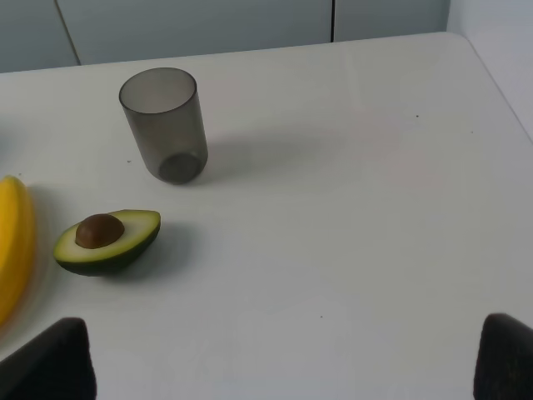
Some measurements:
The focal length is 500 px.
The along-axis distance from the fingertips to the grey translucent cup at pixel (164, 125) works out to 330 mm.
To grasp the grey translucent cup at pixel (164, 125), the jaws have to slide left.
